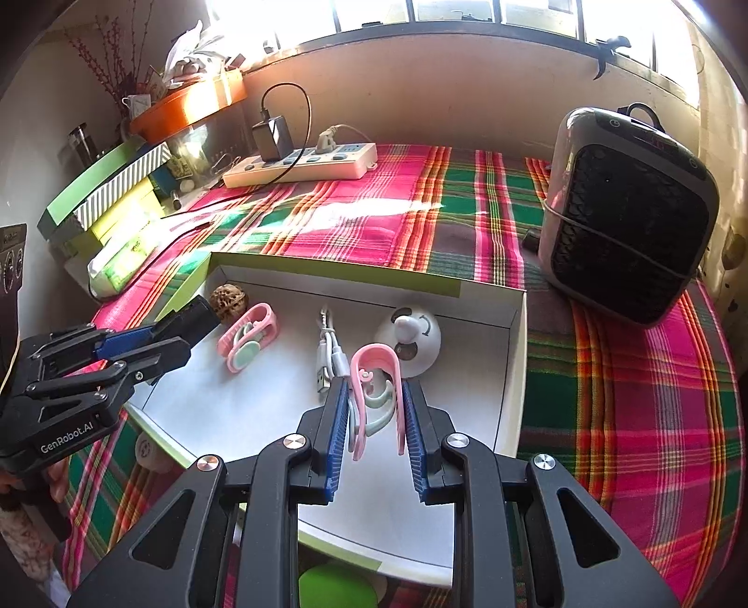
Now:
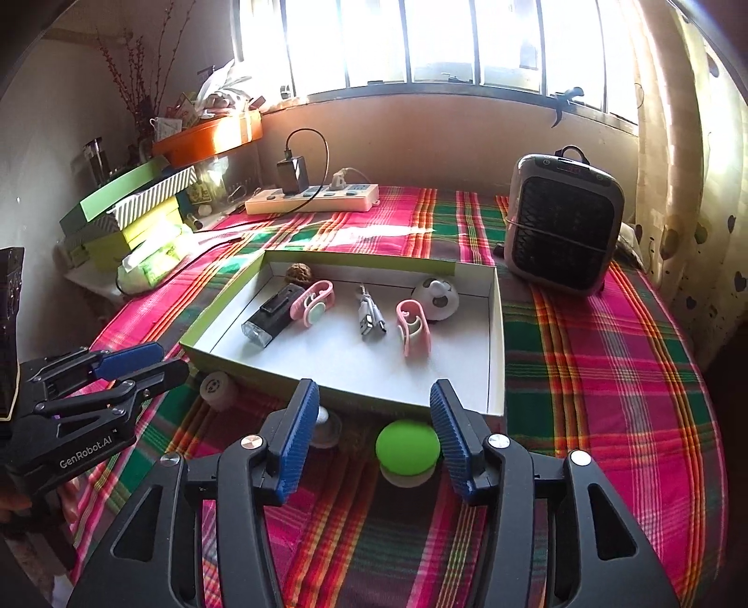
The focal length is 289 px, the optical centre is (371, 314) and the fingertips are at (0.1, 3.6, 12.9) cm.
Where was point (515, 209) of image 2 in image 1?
[560, 189]
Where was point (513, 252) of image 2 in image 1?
[553, 256]
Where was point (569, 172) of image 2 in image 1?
[648, 145]
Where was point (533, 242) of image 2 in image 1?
[584, 247]
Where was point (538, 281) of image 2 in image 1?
[585, 301]
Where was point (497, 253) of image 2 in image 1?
[529, 246]
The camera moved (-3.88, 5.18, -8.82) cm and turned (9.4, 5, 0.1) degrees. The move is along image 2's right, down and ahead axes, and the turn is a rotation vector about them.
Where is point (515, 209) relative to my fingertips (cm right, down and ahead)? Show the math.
In image 1: (560, 189)
Lens distortion: large, but it mostly cancels out here
Corrected for the turn = (560, 189) rotated by (-9.4, -5, -0.1) degrees = (517, 246)
Parallax in y = 246 - 209 = 37 px
Pixels from centre = 246 - 314 = -68 px
Depth = (focal length * move down - pixels from centre * move ahead) / parallax = (289 * 5.18 - (-68) * (-8.82)) / 37 = (1497.02 - 599.76) / 37 = 897.26 / 37 = 24.3 cm
Right of the camera ~ 14.0 cm
Down from the camera ~ -10.2 cm
Offset = (right, down, depth) - fingertips = (14.0, -10.2, 24.3) - (0.1, 3.6, 12.9) = (13.9, -13.8, 11.4) cm
If I closed now, would that point be between the fingertips? no
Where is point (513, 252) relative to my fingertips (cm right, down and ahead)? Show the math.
In image 1: (553, 256)
Lens distortion: large, but it mostly cancels out here
Corrected for the turn = (553, 256) rotated by (-9.4, -5, -0.1) degrees = (517, 306)
Parallax in y = 306 - 252 = 54 px
Pixels from centre = 306 - 314 = -8 px
Depth = (focal length * move down - pixels from centre * move ahead) / parallax = (289 * 5.18 - (-8) * (-8.82)) / 54 = (1497.02 - 70.56) / 54 = 1426.46 / 54 = 26.4 cm
Right of the camera ~ 14.4 cm
Down from the camera ~ -6.3 cm
Offset = (right, down, depth) - fingertips = (14.4, -6.3, 26.4) - (0.1, 3.6, 12.9) = (14.3, -9.9, 13.5) cm
If I closed now, would that point be between the fingertips? no
